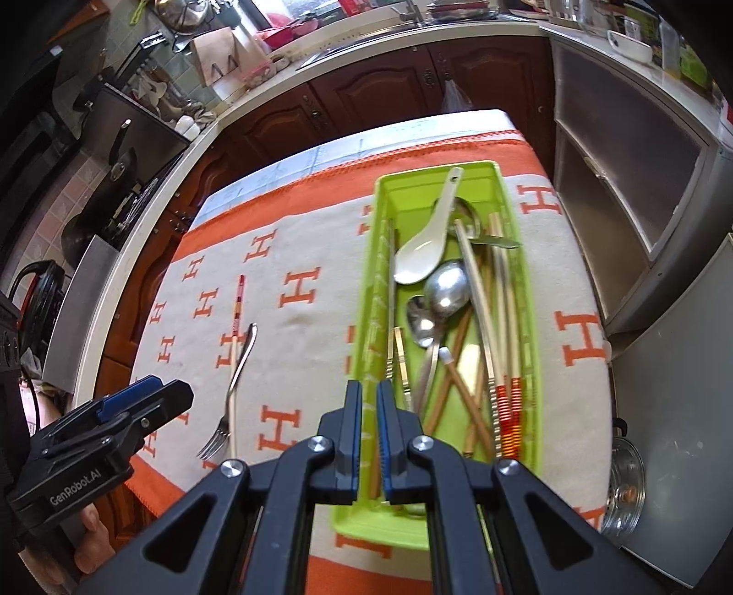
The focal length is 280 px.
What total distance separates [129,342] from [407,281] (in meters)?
0.612

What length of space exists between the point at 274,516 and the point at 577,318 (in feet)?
0.739

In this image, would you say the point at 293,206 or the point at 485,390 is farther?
the point at 293,206

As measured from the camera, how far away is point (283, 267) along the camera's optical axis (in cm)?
31.6

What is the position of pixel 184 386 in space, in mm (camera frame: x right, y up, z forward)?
(-108, -42, 136)

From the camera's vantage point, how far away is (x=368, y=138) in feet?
1.302

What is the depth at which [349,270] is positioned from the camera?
276 mm

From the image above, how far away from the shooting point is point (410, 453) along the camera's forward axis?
0.076 m

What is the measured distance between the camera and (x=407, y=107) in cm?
68.3

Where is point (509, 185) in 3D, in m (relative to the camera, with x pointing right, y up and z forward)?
(0.151, 0.139, 0.249)

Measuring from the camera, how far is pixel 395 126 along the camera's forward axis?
1.275 ft

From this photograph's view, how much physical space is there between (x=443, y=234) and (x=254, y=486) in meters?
0.227

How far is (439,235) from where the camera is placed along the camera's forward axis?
0.761 feet

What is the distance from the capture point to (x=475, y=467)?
70mm

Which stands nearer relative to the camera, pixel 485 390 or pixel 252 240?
pixel 485 390

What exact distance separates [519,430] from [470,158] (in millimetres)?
299

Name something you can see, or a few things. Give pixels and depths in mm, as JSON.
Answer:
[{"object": "white spoon", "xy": [423, 256], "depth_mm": 232}]
